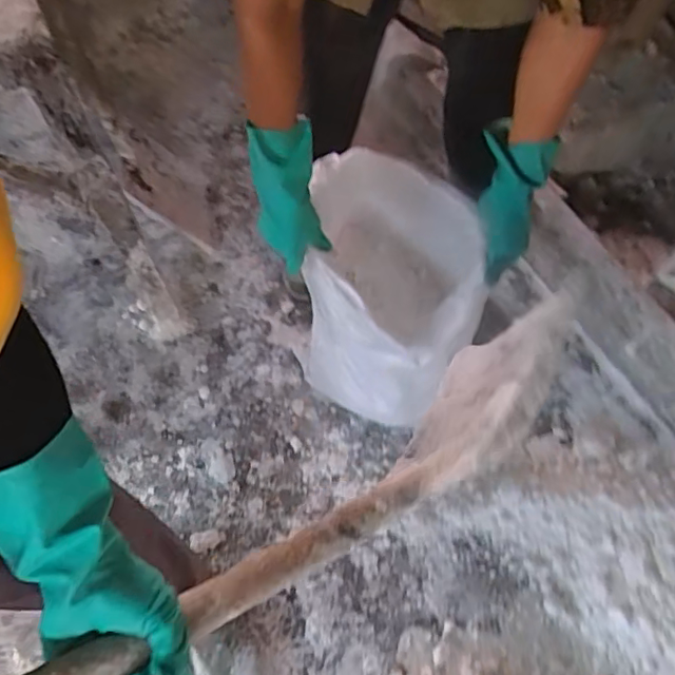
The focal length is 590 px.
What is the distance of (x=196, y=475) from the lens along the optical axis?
4.088 ft

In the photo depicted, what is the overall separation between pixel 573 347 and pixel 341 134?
2.367 feet

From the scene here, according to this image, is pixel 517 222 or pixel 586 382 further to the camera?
pixel 586 382

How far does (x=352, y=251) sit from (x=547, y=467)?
59.3cm

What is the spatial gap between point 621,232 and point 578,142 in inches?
9.18

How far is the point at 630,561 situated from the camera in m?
1.108

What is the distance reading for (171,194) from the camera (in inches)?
60.68

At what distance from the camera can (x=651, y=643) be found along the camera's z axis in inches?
41.25

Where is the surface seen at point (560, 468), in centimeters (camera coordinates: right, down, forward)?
(45.5, 26.8, 121.3)

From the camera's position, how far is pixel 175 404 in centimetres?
133.1

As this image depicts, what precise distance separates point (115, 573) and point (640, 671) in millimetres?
984

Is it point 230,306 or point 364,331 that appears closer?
point 364,331

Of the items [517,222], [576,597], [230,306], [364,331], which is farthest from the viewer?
[230,306]

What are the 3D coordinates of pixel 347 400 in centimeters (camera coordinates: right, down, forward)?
(2.2, 13.5, 128.1)

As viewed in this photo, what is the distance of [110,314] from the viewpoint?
1.422 metres

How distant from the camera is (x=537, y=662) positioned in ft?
3.514

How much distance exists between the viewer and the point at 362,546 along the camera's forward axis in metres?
1.172

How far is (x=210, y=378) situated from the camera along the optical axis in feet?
4.447

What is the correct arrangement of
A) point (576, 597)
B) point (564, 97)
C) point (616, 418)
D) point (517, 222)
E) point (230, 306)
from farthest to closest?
point (230, 306)
point (616, 418)
point (576, 597)
point (517, 222)
point (564, 97)

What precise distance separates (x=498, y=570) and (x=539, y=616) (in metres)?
0.105

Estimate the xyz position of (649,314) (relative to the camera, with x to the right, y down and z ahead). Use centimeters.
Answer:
(59.2, -4.3, 113.0)

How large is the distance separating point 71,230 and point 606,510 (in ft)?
4.584

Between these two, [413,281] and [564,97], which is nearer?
[564,97]
